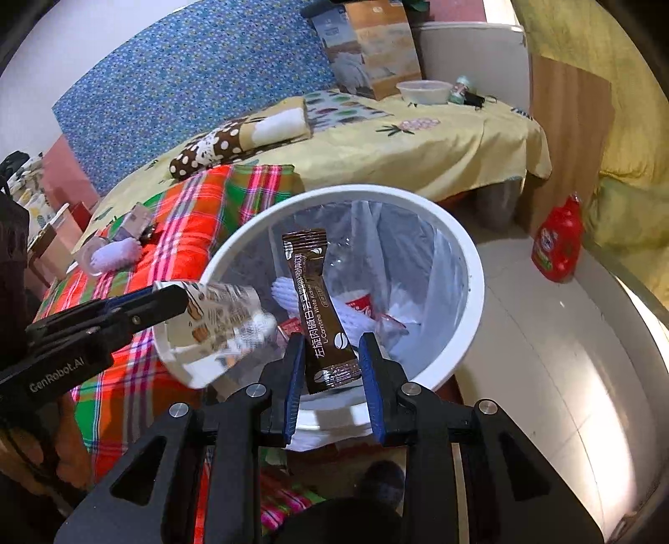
* **pixel (450, 372) camera distance:** 12 cm
* **extra camera distance pixel (165, 100) compared to pixel (417, 472):** 88 cm
* **sensor-to-pixel (173, 163) distance:** 68 cm
* **distance camera to pixel (382, 161):** 53 cm
* **pixel (324, 237) / pixel (165, 100) distance:** 150 cm
